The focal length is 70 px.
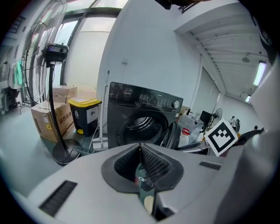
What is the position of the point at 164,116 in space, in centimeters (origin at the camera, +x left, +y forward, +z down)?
(-20.3, 53.3, 5.1)

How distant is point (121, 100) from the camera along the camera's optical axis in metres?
0.406

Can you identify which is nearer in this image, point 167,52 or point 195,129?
point 167,52

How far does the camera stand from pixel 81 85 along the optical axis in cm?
112.3

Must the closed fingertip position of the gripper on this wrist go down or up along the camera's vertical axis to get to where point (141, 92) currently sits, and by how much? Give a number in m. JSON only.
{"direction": "up", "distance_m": 0.165}

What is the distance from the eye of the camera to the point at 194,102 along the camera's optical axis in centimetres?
203.2

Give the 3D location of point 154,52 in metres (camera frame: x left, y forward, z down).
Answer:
(-0.273, 1.019, -1.124)

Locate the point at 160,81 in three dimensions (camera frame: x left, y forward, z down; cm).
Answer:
(-42.8, 127.1, -59.7)

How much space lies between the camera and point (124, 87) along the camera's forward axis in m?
0.385

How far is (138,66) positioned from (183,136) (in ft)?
4.617

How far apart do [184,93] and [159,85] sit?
0.825 metres

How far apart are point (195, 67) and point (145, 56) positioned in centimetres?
159.5

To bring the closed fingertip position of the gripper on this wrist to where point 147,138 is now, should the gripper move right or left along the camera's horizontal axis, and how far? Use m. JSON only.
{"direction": "right", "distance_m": 0.077}

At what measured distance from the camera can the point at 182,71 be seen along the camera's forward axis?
132.3 centimetres

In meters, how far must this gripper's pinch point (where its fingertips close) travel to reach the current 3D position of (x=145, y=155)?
0.025

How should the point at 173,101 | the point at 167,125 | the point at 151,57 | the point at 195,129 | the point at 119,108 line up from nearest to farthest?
the point at 119,108
the point at 173,101
the point at 167,125
the point at 151,57
the point at 195,129

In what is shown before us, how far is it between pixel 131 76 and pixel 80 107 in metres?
0.925

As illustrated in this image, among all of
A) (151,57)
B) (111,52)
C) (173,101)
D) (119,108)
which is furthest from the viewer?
(151,57)

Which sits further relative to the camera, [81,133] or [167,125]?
[81,133]

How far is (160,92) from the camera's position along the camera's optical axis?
0.446 meters

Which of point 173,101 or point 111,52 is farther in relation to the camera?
point 111,52

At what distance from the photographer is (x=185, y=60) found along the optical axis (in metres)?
1.248

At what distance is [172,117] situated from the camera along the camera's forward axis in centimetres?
57.0

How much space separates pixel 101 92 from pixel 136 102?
0.901m

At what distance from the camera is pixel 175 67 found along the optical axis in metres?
1.246

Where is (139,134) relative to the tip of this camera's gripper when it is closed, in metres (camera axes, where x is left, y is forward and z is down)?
(0.011, 0.573, 0.199)

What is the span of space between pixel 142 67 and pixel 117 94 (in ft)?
3.248
